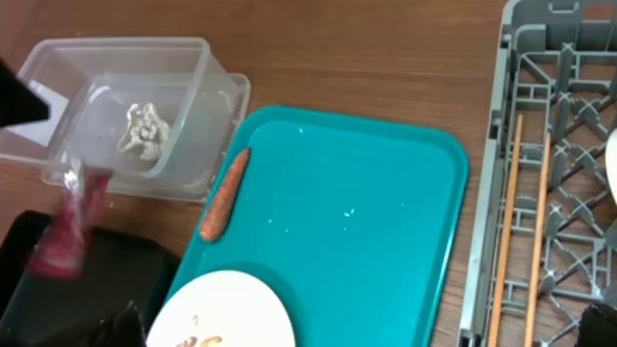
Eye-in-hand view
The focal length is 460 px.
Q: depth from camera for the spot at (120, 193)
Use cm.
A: Maybe 67.0 centimeters.
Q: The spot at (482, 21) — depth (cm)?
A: Maybe 54.4 centimeters.
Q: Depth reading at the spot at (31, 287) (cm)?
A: 66.5 centimeters.
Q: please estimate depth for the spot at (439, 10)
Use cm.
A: The depth is 57.6 centimeters.
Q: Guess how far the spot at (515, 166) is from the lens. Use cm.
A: Around 44.2 centimeters.
